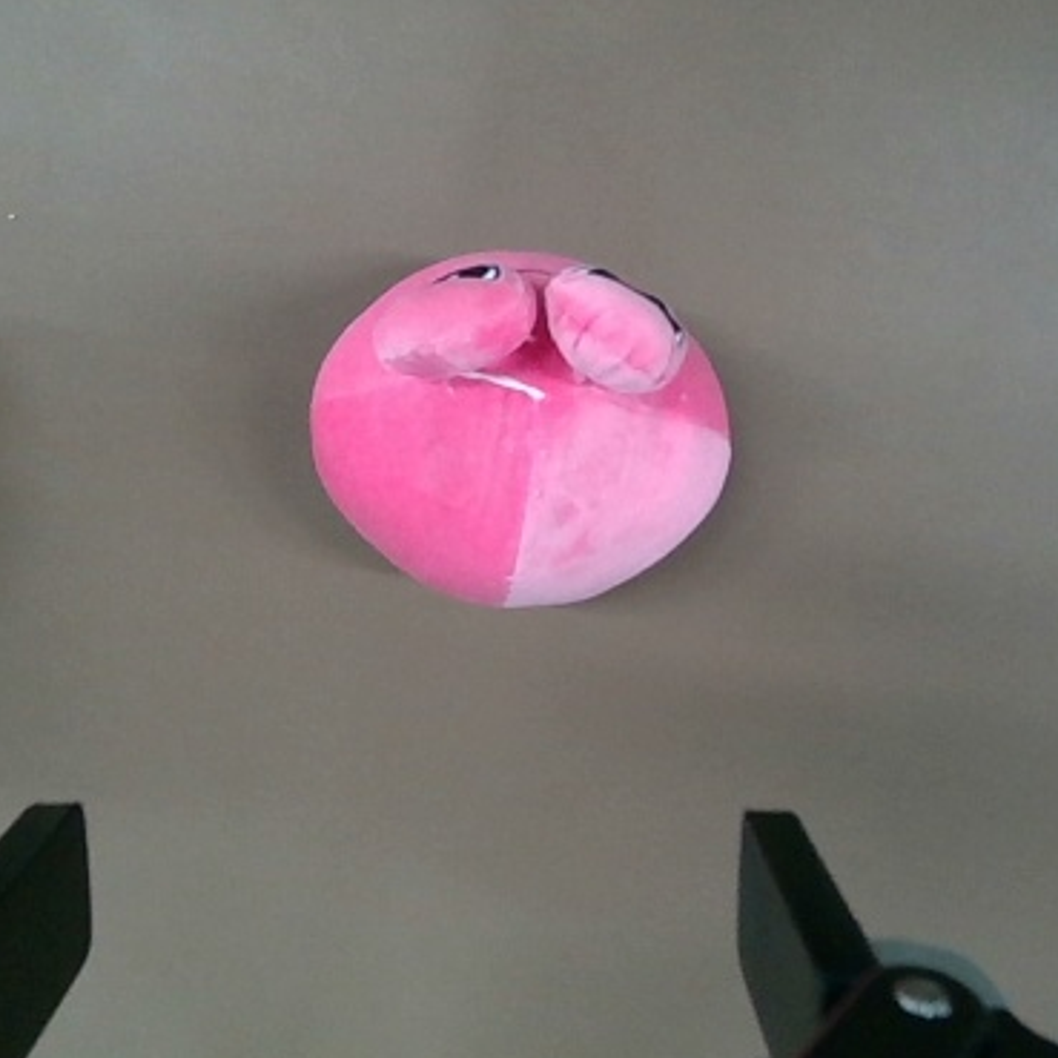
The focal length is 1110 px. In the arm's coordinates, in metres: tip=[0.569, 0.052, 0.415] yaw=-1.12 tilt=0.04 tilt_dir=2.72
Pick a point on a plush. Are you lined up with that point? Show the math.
Plush: pixel (514, 417)
Where the gripper would land: (489, 487)
Gap right in the picture ≈ 0.010 m
Gap up in the picture ≈ 0.027 m
Picture right, in the arm's axes = (cos(yaw), sin(yaw)) = (cos(-1.12), sin(-1.12)) = (0.436, -0.900)
Picture up, in the arm's axes = (-sin(yaw), cos(yaw)) = (0.900, 0.436)
Move = gap right × picture right + gap up × picture up = 0.010 × (0.436, -0.900) + 0.027 × (0.900, 0.436) = (0.029, 0.003) m
Goal = tip + move = (0.569, 0.052) + (0.029, 0.003) = (0.598, 0.055) m
Distance to move = √(0.029² + 0.003²) = 0.029 m
Lined up (within 0.02 m)? 0.029 ≥ 0.02, so no
